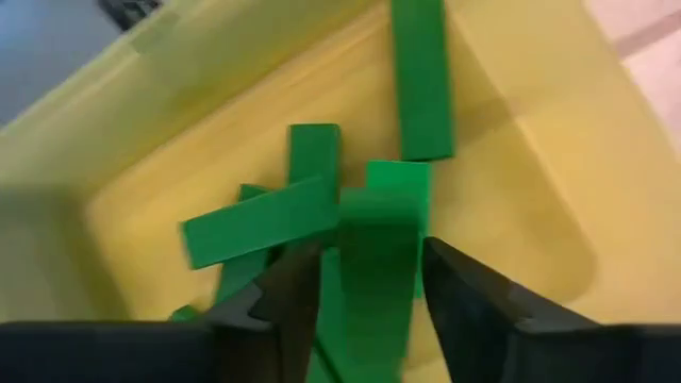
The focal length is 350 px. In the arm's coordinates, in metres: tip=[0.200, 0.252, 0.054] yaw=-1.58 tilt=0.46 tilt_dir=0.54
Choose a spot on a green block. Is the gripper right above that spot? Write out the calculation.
Green block: pixel (421, 65)
Going straight down, the gripper lands at: (396, 237)
Error right in the picture: about 0.014 m
Error up in the picture: about 0.079 m
Picture right, in the arm's axes = (cos(yaw), sin(yaw)) = (cos(-1.58), sin(-1.58)) = (-0.009, -1.000)
Picture up, in the arm's axes = (-sin(yaw), cos(yaw)) = (1.000, -0.009)
Move = error right * picture right + error up * picture up = 0.014 * (-0.009, -1.000) + 0.079 * (1.000, -0.009) = (0.079, -0.015) m
Goal = tip + move = (0.200, 0.252) + (0.079, -0.015) = (0.279, 0.237) m
Distance to move = sqrt(0.079^2 + (-0.015)^2) = 0.080 m
Lined up (within 0.02 m)? 0.080 >= 0.02, so no
